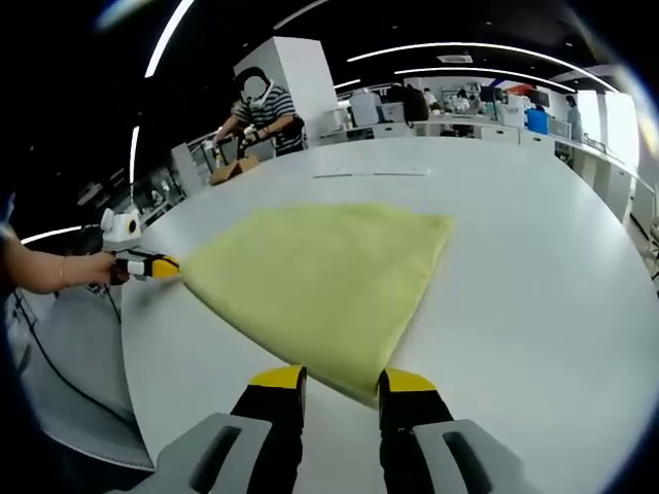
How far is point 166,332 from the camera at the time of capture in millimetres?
198

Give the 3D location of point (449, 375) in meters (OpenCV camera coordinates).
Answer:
(0.064, 0.063, 0.103)

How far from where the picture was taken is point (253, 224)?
35.4cm

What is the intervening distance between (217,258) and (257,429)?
28.9 centimetres

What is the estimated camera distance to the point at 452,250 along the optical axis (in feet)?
0.639

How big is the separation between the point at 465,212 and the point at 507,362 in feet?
0.681

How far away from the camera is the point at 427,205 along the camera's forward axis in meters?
0.279

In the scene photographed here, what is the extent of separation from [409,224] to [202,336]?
0.831 feet

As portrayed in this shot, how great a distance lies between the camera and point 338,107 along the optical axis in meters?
2.723

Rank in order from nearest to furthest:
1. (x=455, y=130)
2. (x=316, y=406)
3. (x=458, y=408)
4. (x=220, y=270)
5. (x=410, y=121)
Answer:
(x=458, y=408)
(x=316, y=406)
(x=220, y=270)
(x=410, y=121)
(x=455, y=130)

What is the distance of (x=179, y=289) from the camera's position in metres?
0.264

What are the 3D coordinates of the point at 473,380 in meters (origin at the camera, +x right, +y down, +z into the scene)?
(0.076, 0.065, 0.094)

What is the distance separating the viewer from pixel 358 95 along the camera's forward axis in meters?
1.870

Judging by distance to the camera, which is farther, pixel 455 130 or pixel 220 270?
pixel 455 130

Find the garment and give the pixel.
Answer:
(324, 278)

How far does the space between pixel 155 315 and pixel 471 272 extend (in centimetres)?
39.6

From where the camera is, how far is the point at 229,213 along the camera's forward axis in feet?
1.665

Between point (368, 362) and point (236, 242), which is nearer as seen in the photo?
point (368, 362)
